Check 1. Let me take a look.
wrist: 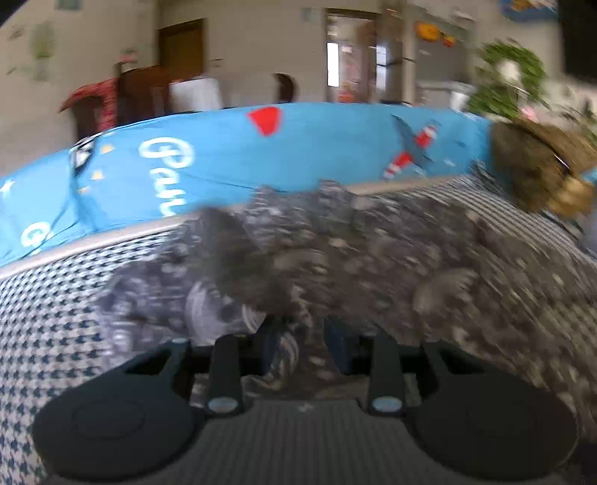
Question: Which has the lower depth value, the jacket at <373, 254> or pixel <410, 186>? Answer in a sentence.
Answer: That would be the jacket at <373, 254>.

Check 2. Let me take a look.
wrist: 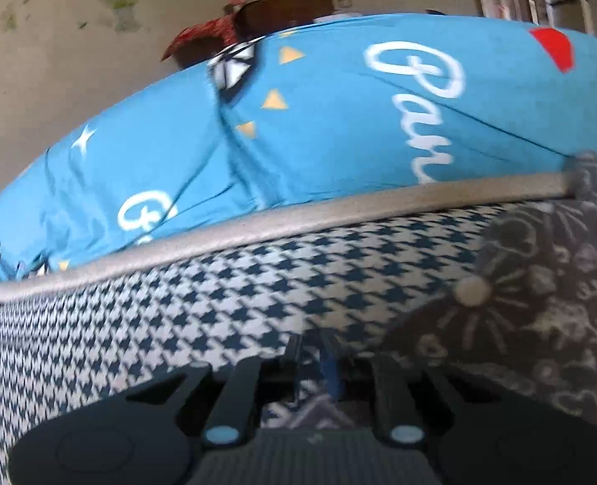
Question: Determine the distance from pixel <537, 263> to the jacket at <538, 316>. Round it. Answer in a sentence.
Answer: I get 3 cm.

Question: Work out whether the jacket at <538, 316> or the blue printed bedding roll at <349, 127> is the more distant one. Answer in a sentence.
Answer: The blue printed bedding roll is the farther one.

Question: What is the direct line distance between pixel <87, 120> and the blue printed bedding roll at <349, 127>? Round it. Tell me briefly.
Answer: Around 130 cm, point to point.

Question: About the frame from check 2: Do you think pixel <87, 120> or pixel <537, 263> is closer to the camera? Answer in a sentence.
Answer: Pretty sure it's pixel <537, 263>.

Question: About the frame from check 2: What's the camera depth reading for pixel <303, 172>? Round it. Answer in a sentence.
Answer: The depth is 26 cm.

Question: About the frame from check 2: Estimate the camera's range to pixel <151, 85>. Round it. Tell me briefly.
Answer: Maybe 28 cm.

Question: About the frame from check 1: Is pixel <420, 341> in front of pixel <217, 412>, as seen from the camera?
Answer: No

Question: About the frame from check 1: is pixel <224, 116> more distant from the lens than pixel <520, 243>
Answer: Yes

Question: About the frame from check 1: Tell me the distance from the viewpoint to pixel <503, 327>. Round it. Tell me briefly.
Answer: Approximately 20 cm.

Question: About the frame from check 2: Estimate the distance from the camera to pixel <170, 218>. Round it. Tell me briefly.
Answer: Close to 30 cm.

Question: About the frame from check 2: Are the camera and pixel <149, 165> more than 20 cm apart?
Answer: Yes

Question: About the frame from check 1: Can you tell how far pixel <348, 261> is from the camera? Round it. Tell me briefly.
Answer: 30 cm, roughly.

